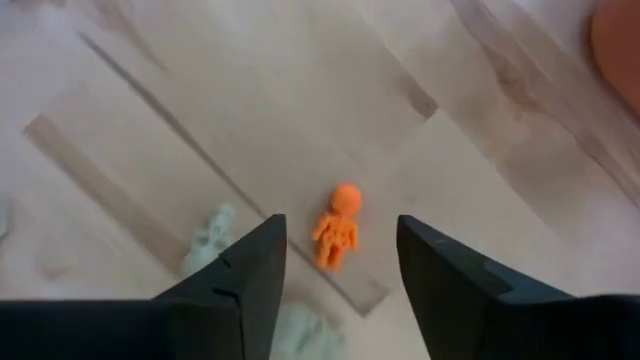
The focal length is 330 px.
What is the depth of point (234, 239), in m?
0.133
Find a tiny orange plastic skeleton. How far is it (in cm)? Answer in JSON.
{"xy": [336, 225], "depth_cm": 13.0}
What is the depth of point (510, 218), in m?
0.143
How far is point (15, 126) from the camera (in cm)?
12.8
